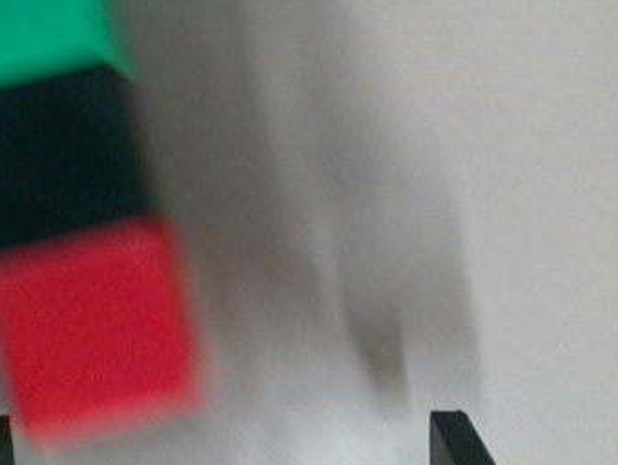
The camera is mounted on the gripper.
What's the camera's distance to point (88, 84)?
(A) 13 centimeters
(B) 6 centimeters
A
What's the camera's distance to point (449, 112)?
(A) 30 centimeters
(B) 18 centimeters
B
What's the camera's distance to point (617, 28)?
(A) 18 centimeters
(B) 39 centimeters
A
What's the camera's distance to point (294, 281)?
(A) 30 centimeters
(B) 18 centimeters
B
